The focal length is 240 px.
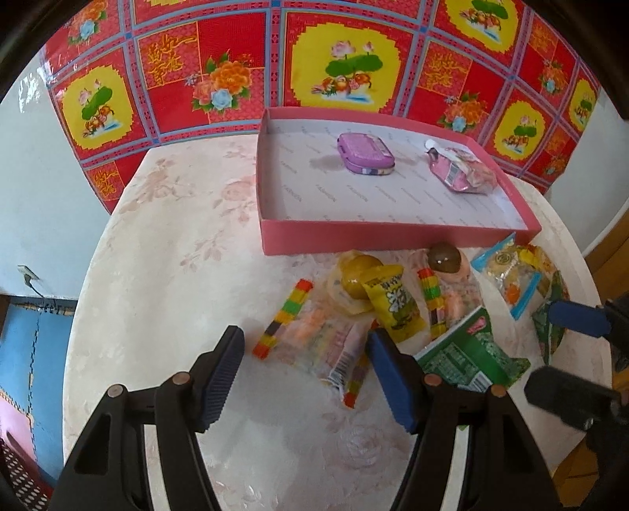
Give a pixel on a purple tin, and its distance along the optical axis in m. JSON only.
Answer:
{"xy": [365, 152], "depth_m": 0.195}

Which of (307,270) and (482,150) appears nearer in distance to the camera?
(307,270)

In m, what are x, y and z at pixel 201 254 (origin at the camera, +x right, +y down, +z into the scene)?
(-0.069, -0.008, 0.151)

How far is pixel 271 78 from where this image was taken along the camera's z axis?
189 mm

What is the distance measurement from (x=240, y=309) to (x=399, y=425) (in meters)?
0.112

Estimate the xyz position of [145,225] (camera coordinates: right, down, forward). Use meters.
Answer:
(-0.127, -0.033, 0.160)

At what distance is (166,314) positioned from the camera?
0.127m

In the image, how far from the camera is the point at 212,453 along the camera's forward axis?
0.089 meters

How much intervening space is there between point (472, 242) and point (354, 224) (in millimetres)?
113

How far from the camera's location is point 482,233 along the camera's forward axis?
149 mm

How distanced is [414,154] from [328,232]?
19.2cm

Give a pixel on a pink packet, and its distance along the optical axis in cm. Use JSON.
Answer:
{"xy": [466, 171], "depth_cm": 18.0}

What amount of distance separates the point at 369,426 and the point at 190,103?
12.59 inches

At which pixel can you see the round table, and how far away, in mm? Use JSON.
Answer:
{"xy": [157, 275], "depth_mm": 140}

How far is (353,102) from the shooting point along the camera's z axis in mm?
218

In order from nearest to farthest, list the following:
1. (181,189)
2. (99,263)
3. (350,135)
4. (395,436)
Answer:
(395,436), (99,263), (181,189), (350,135)

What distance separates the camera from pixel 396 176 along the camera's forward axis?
0.209 metres

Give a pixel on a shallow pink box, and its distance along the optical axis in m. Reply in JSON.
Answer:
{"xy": [271, 236], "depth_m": 0.136}

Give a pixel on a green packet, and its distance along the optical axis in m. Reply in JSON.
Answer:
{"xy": [468, 354], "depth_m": 0.089}

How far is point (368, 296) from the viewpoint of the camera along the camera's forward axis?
128 mm

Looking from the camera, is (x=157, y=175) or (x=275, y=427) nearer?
(x=275, y=427)

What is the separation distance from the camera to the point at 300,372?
0.117m

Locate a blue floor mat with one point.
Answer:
(32,346)
